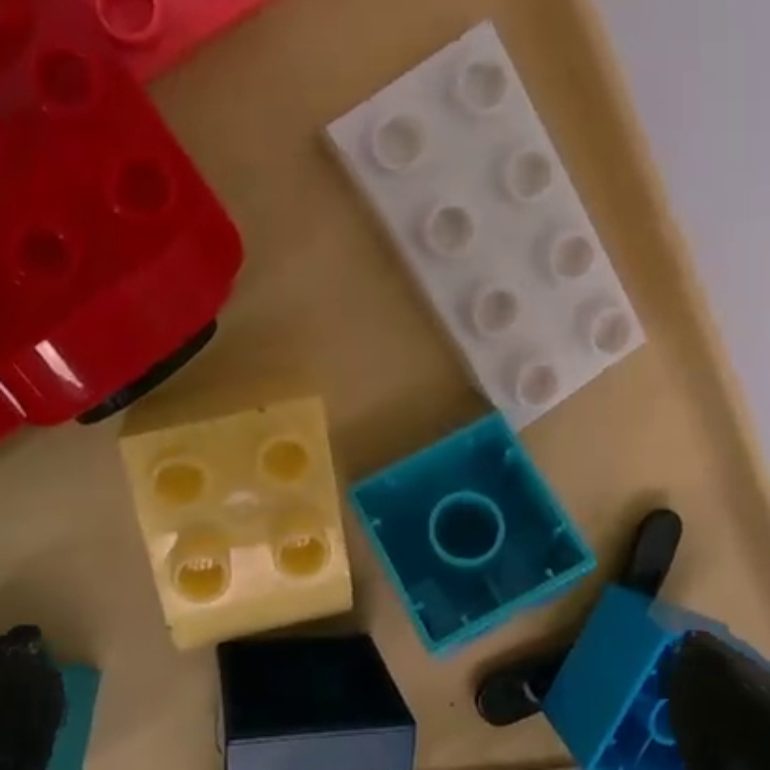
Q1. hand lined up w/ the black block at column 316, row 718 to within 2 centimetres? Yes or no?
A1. No.

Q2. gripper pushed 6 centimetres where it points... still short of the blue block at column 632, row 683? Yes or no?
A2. No.

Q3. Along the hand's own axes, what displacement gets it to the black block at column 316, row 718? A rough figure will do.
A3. Left 1 centimetre, down 3 centimetres, forward 2 centimetres.

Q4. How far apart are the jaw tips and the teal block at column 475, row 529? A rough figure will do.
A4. 5 centimetres.

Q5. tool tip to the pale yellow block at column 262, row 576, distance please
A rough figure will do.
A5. 3 centimetres.

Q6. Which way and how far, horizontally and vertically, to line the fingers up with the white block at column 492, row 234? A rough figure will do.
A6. Right 2 centimetres, up 4 centimetres.

